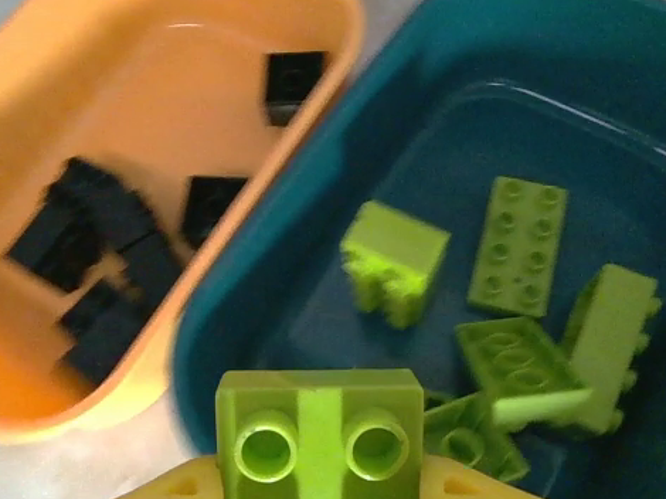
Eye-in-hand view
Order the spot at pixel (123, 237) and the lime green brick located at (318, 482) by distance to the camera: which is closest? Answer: The lime green brick located at (318, 482)
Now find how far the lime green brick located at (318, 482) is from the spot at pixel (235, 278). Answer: About 13.2cm
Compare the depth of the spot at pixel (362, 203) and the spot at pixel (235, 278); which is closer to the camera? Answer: The spot at pixel (235, 278)
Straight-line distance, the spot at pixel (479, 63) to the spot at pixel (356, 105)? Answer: About 8.6cm
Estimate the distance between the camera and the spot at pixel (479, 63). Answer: About 27.8cm
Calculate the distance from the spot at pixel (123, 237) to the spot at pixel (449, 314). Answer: About 15.0cm
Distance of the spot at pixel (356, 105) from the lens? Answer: About 22.8cm
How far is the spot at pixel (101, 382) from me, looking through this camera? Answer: About 22.9cm
